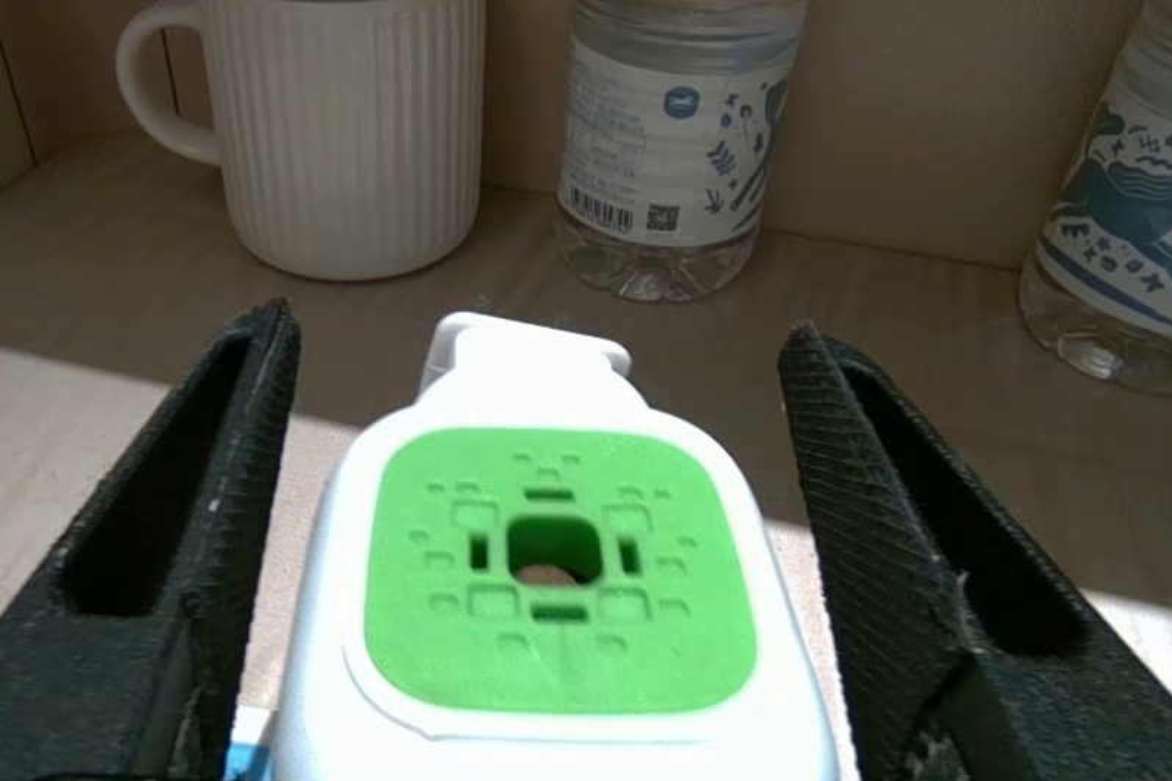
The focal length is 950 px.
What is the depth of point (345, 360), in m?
0.29
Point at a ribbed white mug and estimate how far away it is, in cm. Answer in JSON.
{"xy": [342, 97], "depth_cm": 28.2}
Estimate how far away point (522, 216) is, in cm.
36.4
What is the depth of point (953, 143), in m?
0.32
